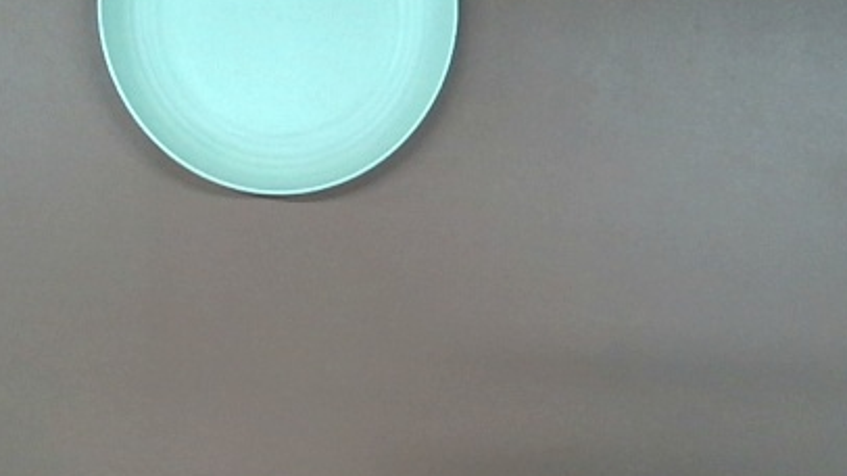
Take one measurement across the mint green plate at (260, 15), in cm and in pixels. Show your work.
Actual size ≈ 22.5 cm
Edges: (99, 15), (455, 15)
Size in pixels = 455 − 99 = 356 px
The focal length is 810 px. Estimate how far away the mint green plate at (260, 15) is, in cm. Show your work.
Distance = focal length × actual size / size in pixels = 810 × 22.5 / 356 = 51.2 cm
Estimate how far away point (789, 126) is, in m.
0.544
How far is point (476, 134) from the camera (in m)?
0.543
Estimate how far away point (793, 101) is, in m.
0.540
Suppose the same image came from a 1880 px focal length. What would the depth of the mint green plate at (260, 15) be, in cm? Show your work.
Distance = focal length × actual size / size in pixels = 1880 × 22.5 / 356 = 118.8 cm
